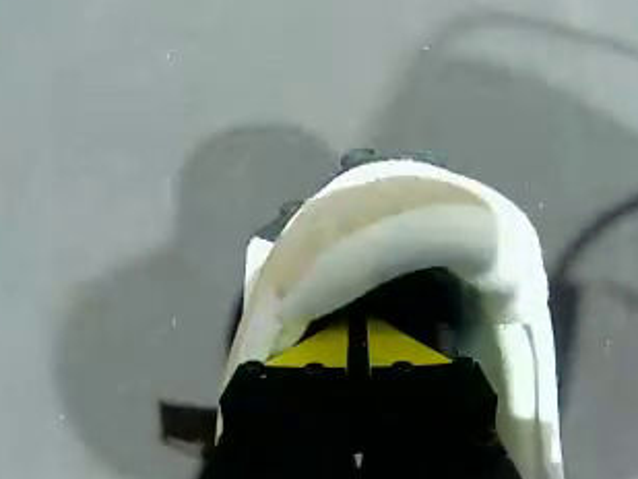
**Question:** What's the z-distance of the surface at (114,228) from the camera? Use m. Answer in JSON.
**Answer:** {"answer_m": 0.178}

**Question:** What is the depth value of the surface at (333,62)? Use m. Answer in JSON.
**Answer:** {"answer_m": 0.188}

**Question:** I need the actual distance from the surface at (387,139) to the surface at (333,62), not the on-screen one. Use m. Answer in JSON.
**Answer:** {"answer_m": 0.044}

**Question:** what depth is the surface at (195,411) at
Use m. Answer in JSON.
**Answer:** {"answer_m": 0.171}

